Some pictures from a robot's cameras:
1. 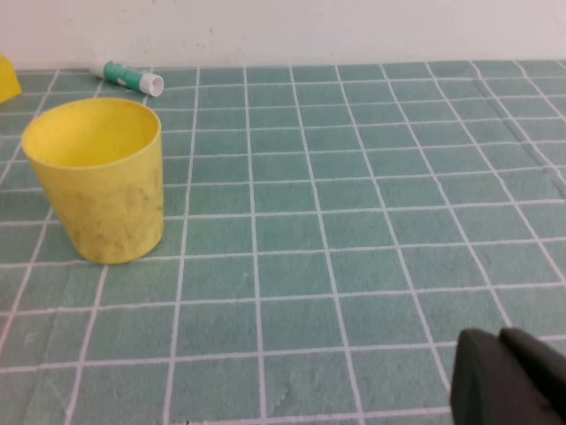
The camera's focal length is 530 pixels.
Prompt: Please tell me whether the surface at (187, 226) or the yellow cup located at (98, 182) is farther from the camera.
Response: The surface at (187, 226).

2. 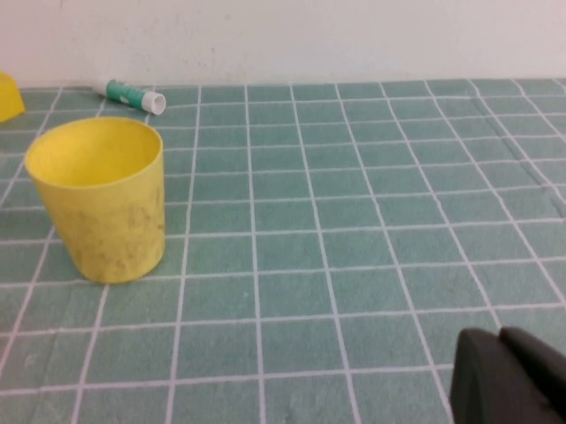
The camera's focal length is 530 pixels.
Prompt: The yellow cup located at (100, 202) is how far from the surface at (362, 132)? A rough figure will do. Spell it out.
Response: Thirty centimetres.

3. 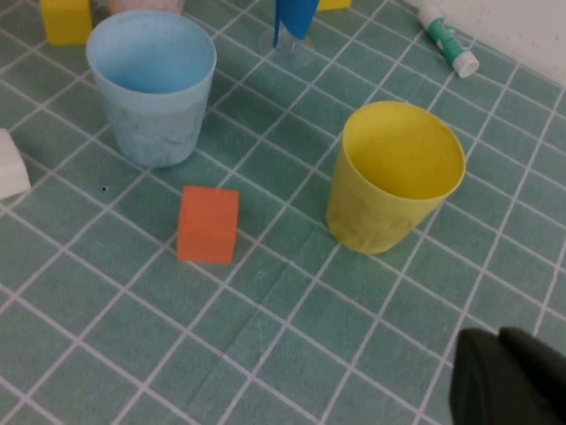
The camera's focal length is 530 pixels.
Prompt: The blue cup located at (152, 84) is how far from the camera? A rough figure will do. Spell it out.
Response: Forty centimetres.

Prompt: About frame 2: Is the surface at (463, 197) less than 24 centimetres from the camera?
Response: No.

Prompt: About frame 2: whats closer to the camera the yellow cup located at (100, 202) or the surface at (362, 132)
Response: The yellow cup located at (100, 202).

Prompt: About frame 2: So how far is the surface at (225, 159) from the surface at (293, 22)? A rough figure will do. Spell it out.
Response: Nineteen centimetres.

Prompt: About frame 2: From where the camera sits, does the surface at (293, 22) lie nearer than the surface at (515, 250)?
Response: No.

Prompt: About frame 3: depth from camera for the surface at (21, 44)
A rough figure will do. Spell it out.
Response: Forty-four centimetres.

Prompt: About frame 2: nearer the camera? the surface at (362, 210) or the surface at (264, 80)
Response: The surface at (362, 210).

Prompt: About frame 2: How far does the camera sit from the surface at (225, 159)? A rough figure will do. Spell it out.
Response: Forty-eight centimetres.

